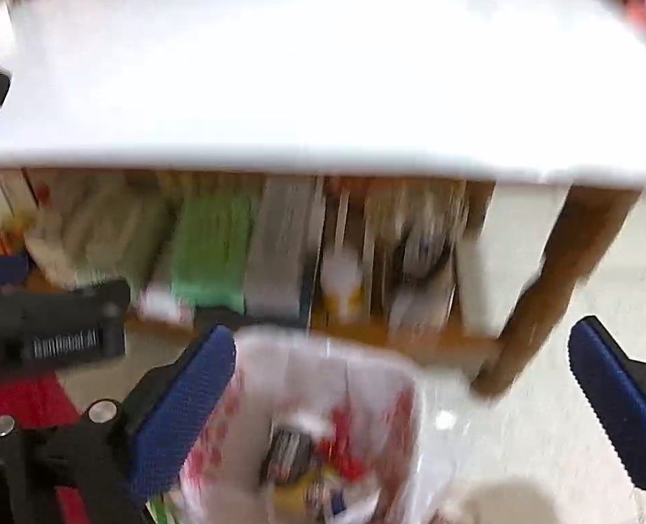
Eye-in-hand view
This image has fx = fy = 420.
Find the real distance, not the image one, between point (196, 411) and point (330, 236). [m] 0.520 m
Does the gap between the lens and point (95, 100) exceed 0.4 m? no
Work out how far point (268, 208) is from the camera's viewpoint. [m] 0.564 m
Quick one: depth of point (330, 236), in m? 0.616 m
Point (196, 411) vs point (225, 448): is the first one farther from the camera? no
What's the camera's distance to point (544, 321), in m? 0.407 m
